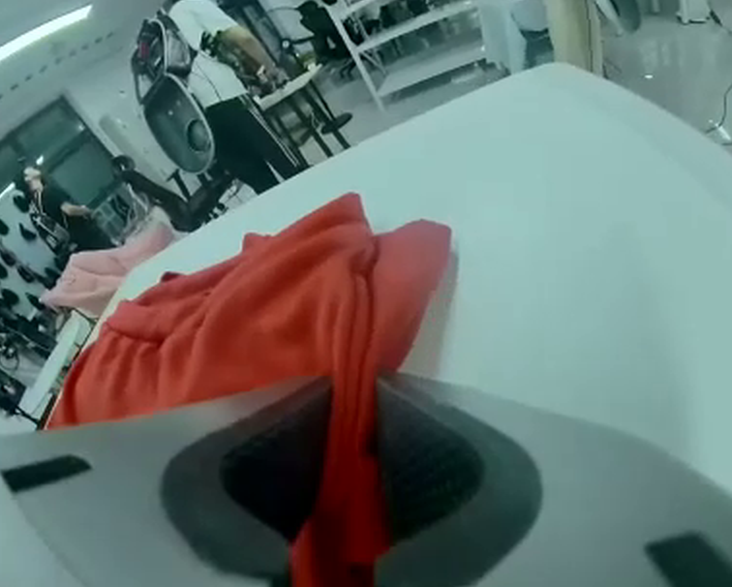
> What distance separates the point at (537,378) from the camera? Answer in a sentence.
Along the camera's viewing axis, the point at (537,378) is 108 millimeters out.
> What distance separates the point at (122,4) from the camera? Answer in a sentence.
Along the camera's viewing axis, the point at (122,4) is 1737 millimeters out.
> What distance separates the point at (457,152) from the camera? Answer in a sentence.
Along the camera's viewing axis, the point at (457,152) is 216 millimeters out.
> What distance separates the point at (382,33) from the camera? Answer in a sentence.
Along the camera's viewing axis, the point at (382,33) is 2071 millimeters out.
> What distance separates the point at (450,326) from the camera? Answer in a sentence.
Along the camera's viewing axis, the point at (450,326) is 140 millimeters out.
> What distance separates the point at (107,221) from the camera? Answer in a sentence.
Along the camera's viewing axis, the point at (107,221) is 3149 millimeters out.
